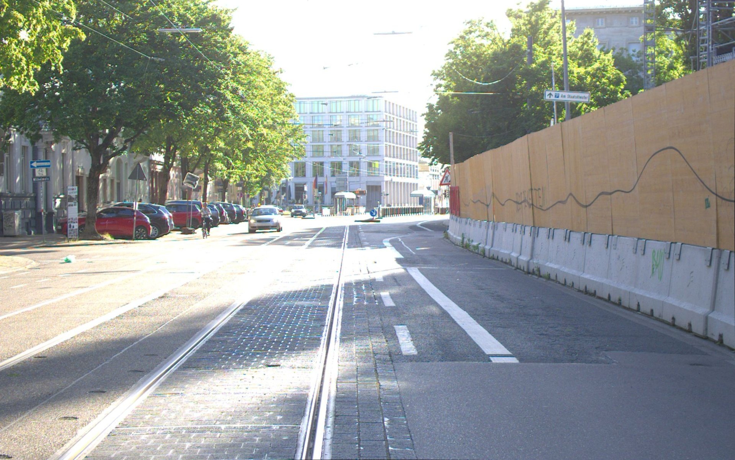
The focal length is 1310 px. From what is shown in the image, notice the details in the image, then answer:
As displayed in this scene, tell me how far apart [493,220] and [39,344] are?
2702 cm

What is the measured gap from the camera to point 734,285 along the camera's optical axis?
47.3 ft

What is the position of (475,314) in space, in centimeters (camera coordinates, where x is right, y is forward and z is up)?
(147, 1755, -119)

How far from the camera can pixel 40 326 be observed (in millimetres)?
16412

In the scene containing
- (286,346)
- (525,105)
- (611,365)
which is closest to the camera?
(611,365)

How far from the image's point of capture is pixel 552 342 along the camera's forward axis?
14318 millimetres

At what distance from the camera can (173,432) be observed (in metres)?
8.67

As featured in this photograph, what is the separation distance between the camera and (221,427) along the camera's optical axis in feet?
28.7

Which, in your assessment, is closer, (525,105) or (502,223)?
(502,223)

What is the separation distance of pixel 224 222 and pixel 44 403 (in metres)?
53.4

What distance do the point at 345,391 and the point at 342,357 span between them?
2.70 m

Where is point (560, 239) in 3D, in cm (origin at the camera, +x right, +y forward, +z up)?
(400, 2693, -29)

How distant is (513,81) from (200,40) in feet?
66.7

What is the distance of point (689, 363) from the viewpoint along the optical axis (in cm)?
1273

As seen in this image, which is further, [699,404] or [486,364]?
[486,364]

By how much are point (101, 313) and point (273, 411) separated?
30.7 ft

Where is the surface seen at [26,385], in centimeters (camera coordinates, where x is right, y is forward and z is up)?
(-285, 1103, -133)

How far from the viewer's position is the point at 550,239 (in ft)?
92.4

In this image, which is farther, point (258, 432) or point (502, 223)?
point (502, 223)

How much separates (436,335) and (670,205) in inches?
172

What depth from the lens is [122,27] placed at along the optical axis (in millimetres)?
50321

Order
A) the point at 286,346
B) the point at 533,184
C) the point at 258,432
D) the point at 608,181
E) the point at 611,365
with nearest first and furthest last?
the point at 258,432 < the point at 611,365 < the point at 286,346 < the point at 608,181 < the point at 533,184

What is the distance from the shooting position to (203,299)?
67.1 ft
